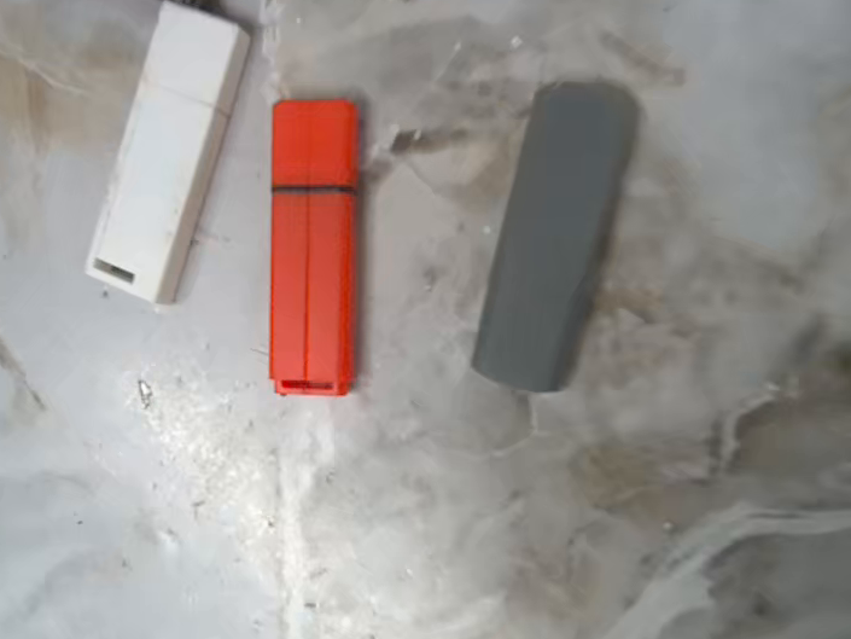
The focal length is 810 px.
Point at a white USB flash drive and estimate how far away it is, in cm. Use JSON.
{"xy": [193, 64], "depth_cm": 16.5}
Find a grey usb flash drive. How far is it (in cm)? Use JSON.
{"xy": [588, 114], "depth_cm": 15.4}
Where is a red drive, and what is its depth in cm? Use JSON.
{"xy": [314, 129], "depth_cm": 16.1}
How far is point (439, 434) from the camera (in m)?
0.168
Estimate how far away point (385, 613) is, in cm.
17.3
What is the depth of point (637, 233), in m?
0.158
